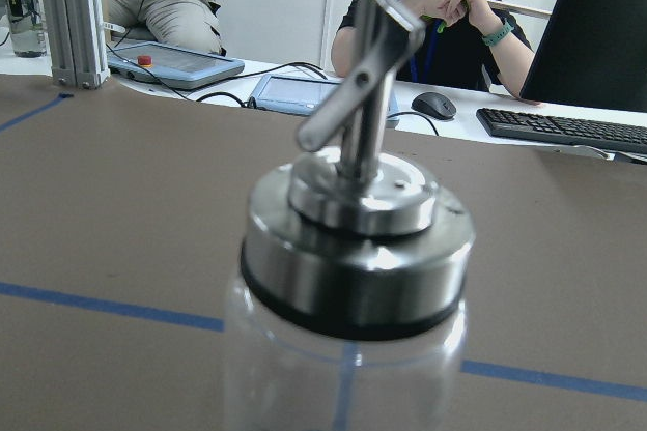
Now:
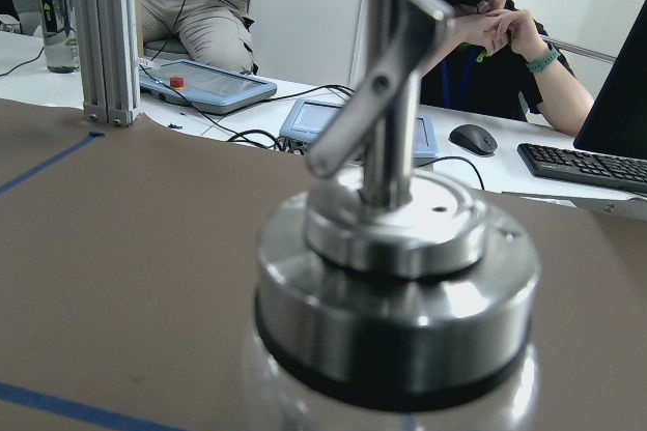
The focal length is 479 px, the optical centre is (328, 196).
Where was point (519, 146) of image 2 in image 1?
[478, 111]
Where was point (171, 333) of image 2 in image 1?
[142, 242]
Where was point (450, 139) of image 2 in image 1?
[412, 107]
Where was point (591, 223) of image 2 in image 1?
[534, 157]
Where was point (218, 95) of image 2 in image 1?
[185, 71]
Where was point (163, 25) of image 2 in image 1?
[129, 13]
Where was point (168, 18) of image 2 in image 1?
[134, 5]
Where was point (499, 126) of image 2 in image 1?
[459, 96]
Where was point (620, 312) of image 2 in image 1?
[552, 222]
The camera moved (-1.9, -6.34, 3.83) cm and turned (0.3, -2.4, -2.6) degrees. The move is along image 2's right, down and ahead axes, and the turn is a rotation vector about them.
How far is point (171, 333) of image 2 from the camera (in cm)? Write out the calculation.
In image 1: (142, 242)
Lens distortion: small
With the camera's turn undone = (142, 242) rotated by (-0.3, 2.4, 2.6) degrees = (163, 236)
Disparity in y = 236 - 333 = -97 px
Pixels from centre = 236 - 196 = 40 px
Depth = (focal length * move down - pixels from centre * move ahead) / disparity = (479 * (-6.34) - 40 * 3.83) / (-97) = (-3036.86 - 153.2) / (-97) = -3190.06 / (-97) = 32.9 cm
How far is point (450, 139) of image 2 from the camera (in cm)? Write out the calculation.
In image 1: (412, 107)
Lens distortion: small
With the camera's turn undone = (412, 107) rotated by (-0.3, 2.4, 2.6) degrees = (437, 113)
Disparity in y = 113 - 139 = -26 px
Pixels from centre = 113 - 196 = -83 px
Depth = (focal length * move down - pixels from centre * move ahead) / disparity = (479 * (-6.34) - (-83) * 3.83) / (-26) = (-3036.86 - (-317.89)) / (-26) = -2718.97 / (-26) = 104.6 cm
